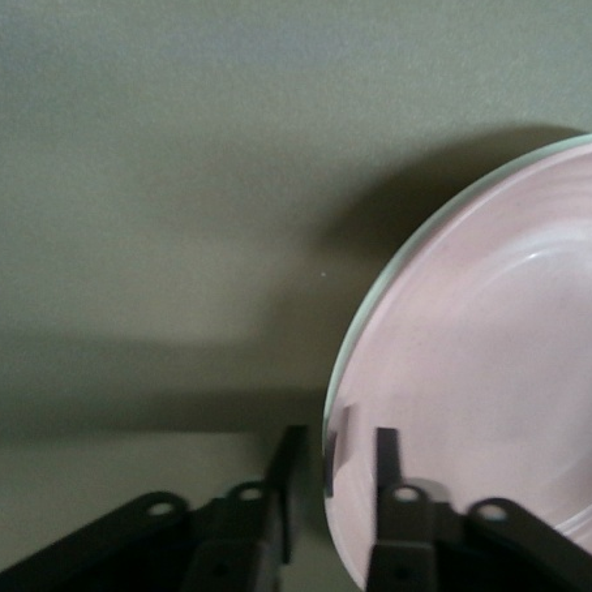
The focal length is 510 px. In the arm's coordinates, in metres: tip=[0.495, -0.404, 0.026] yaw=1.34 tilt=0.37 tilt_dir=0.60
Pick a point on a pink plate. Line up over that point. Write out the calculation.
Pink plate: pixel (567, 340)
Where the gripper would land: (341, 475)
Gap right in the image ~ 0.088 m
Gap up in the image ~ 0.031 m
Image right, in the arm's axes = (cos(yaw), sin(yaw)) = (cos(1.34), sin(1.34)) = (0.229, 0.973)
Image up, in the arm's axes = (-sin(yaw), cos(yaw)) = (-0.973, 0.229)
Move = gap right * image right + gap up * image up = 0.088 * (0.229, 0.973) + 0.031 * (-0.973, 0.229) = (-0.010, 0.093) m
New position = tip + move = (0.495, -0.404) + (-0.010, 0.093) = (0.485, -0.311) m
Length of the move = sqrt((-0.010)**2 + 0.093**2) = 0.094 m
Lined up to begin with (within 0.02 m)? 0.094 >= 0.02, so no
